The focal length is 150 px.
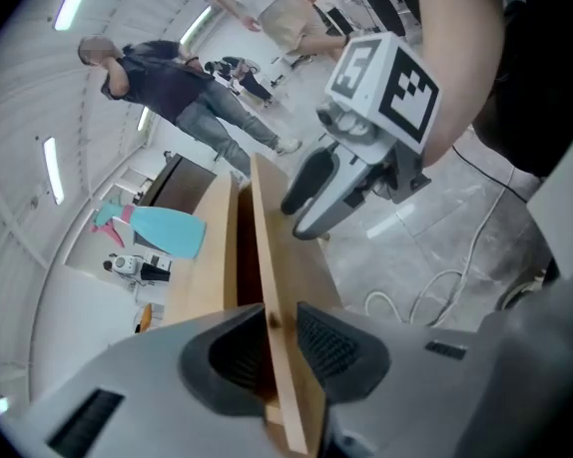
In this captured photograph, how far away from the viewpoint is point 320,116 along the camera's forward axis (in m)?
0.125

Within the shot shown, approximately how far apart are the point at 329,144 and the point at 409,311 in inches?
18.39

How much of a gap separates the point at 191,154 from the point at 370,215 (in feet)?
19.105

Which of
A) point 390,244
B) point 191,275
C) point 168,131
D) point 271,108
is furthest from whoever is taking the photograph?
point 168,131

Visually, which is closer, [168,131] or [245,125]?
[245,125]

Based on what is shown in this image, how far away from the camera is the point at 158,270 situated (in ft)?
7.030

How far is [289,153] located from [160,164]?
5263 mm

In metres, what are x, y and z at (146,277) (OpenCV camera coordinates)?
(-2.440, 0.852, 1.952)

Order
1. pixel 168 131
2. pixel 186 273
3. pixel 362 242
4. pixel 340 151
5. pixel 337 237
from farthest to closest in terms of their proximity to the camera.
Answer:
pixel 168 131, pixel 337 237, pixel 362 242, pixel 186 273, pixel 340 151

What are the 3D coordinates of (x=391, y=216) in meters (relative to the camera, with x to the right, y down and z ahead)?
(0.355, -0.045, 0.452)

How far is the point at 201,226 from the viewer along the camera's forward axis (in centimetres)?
24.5

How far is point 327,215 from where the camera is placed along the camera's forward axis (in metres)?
0.136

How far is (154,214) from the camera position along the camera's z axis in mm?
196

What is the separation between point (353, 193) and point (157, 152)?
253.51 inches

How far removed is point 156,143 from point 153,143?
4.87 inches

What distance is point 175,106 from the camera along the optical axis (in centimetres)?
54.5

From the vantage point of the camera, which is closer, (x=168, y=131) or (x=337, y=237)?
(x=337, y=237)

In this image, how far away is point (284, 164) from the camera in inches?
42.55

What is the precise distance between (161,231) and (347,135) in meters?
0.285

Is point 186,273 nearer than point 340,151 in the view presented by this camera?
No

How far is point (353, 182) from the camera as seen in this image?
11.4 centimetres

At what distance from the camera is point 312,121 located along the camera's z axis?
3.614 feet

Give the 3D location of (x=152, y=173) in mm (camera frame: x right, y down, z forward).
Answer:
(-4135, -1769, 3538)
